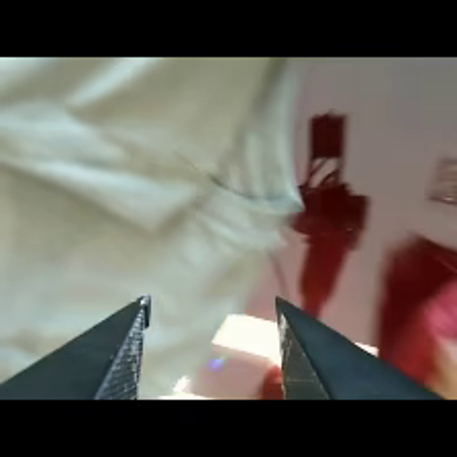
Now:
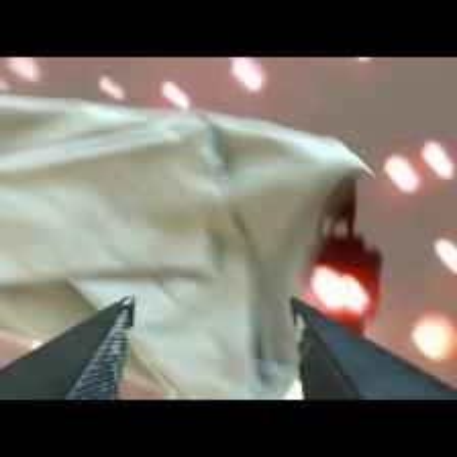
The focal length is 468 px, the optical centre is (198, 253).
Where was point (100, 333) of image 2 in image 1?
on the gripper
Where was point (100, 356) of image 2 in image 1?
on the gripper
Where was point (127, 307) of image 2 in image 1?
on the gripper
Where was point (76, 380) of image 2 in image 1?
on the gripper
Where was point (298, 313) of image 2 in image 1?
on the gripper
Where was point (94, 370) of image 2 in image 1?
on the gripper
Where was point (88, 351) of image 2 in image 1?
on the gripper
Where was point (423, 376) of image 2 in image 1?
on the gripper
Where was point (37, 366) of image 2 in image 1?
on the gripper
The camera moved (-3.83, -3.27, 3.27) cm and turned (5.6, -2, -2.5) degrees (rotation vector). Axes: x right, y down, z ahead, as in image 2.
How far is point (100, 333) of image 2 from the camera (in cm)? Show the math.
Same point in image 1: it moves with the camera, so can't triangulate
Depth ~ 13.2 cm
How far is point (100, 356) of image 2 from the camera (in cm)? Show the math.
Same point in image 1: it moves with the camera, so can't triangulate
Depth ~ 12.9 cm
